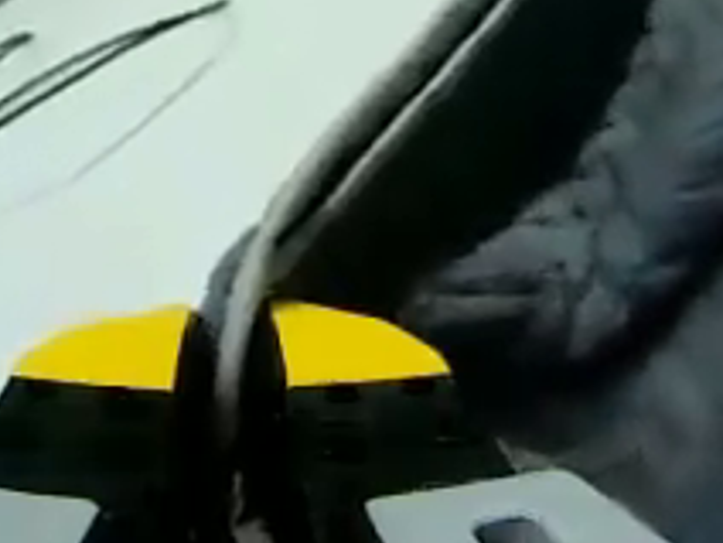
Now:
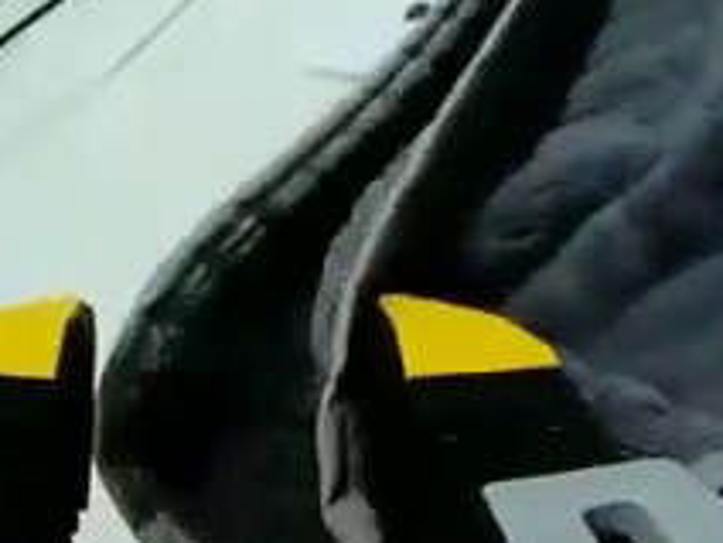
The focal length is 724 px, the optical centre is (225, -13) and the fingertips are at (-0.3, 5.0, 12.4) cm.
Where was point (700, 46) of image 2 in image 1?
[633, 152]
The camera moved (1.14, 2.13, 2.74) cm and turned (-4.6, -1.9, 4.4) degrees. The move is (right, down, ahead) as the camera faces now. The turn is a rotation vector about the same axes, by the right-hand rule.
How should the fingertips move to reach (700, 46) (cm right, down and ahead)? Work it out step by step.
Match in image 1: (633, 152)
Lens distortion: too large to triangulate
Depth by eye ≈ 14.3 cm
Right of the camera ≈ 11.2 cm
Down from the camera ≈ 1.4 cm
Offset = (right, down, depth) − fingertips = (11.2, 1.4, 14.3) − (-0.3, 5.0, 12.4) = (11.5, -3.6, 1.9) cm
Between the fingers? no
